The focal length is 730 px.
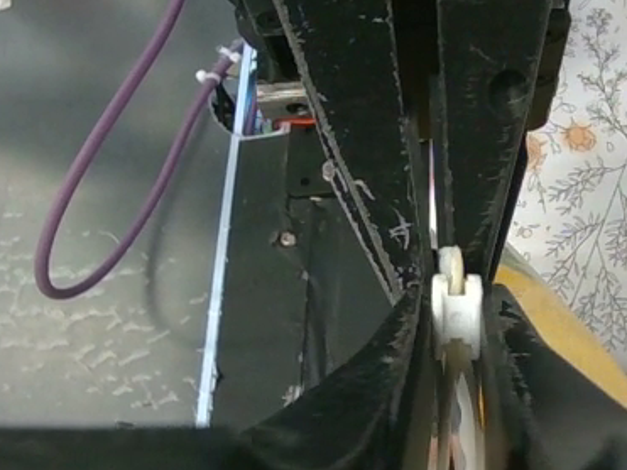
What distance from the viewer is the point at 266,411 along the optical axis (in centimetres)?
46.4

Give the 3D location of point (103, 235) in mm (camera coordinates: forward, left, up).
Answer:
(561, 145, 0)

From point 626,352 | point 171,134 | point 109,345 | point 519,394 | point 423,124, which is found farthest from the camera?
point 171,134

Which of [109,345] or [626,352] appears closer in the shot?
[626,352]

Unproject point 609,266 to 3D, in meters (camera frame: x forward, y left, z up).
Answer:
(0.417, -0.177, -0.019)

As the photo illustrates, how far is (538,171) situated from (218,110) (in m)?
0.24

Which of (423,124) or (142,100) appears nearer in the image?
(423,124)

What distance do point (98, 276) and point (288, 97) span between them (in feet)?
1.14

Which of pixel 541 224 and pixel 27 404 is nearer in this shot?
pixel 541 224

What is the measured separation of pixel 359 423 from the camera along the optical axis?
78mm

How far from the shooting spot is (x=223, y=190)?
1.764ft

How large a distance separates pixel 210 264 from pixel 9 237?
6.65 inches

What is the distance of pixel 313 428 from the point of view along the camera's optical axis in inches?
3.05

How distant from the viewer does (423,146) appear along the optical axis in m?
0.15

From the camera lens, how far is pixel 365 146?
0.14m

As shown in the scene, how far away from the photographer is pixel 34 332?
550 mm

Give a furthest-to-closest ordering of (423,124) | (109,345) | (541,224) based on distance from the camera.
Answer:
(109,345) → (541,224) → (423,124)

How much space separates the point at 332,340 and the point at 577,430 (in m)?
0.40

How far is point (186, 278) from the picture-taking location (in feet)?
1.71

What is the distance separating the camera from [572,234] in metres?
0.43

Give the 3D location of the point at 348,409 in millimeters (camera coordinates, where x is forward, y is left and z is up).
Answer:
(83, -4, -20)

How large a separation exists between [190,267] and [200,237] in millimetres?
22

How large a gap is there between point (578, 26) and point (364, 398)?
0.46 metres
